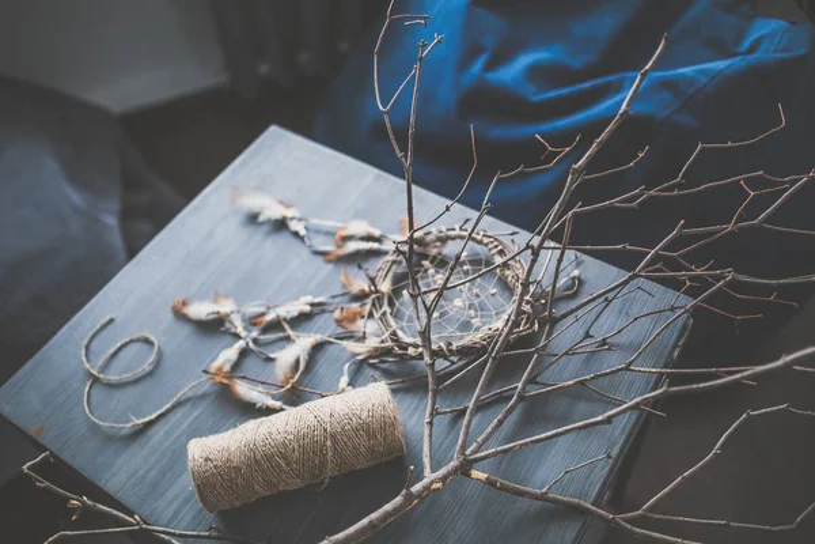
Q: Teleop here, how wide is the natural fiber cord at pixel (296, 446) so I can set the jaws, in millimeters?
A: 57 millimeters.
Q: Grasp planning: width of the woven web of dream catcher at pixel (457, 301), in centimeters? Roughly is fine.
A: 10 centimeters.
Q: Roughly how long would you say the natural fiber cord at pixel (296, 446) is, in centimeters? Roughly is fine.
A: 16 centimeters.
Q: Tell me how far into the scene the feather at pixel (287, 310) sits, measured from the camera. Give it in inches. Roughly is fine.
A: 40 inches.
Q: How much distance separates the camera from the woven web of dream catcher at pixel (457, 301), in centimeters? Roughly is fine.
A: 101 centimeters.
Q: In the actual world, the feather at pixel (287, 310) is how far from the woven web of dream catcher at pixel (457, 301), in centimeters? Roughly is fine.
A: 14 centimeters.
